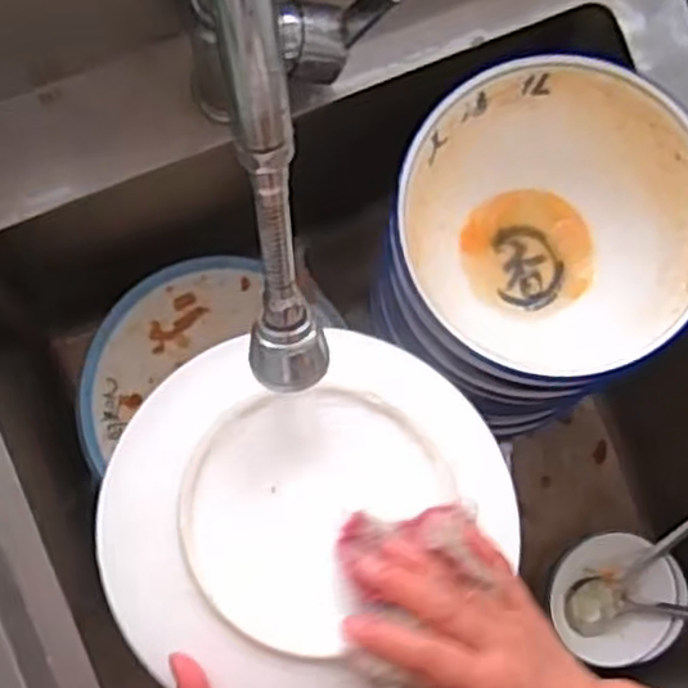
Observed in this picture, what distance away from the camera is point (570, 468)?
0.830 m

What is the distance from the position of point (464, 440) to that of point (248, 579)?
0.163 meters

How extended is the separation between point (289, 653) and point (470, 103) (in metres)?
0.367

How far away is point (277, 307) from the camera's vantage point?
1.346ft

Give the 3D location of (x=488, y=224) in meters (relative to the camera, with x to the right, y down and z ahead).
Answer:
(0.100, -0.077, 0.638)

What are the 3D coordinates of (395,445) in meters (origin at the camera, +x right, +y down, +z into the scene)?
(0.028, 0.061, 0.484)

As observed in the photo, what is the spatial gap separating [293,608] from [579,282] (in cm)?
33.1

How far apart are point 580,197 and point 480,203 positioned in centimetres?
6.8

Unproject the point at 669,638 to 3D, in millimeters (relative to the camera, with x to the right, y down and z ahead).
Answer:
(283, 257, 707)

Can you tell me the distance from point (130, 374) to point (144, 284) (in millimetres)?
76

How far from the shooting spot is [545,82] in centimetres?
60.1

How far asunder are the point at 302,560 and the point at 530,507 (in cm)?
42.8

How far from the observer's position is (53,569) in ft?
1.829

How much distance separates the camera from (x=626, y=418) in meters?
0.809

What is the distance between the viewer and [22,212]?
2.050ft

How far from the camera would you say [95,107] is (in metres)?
0.635

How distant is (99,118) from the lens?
2.091 feet

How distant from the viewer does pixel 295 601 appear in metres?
0.440
